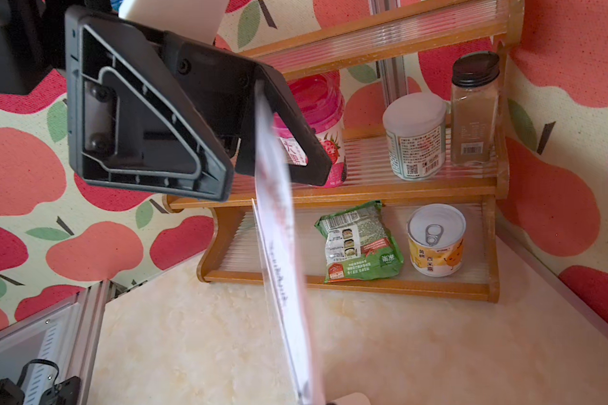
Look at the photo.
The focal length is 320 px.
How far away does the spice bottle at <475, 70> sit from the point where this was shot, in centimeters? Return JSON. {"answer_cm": 31.4}
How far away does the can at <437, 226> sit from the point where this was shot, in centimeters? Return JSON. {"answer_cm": 43.8}
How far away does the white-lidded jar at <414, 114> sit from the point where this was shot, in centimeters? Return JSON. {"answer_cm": 35.8}
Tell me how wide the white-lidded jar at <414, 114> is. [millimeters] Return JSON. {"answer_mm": 64}
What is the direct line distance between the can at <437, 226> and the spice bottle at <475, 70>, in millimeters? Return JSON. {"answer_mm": 184}
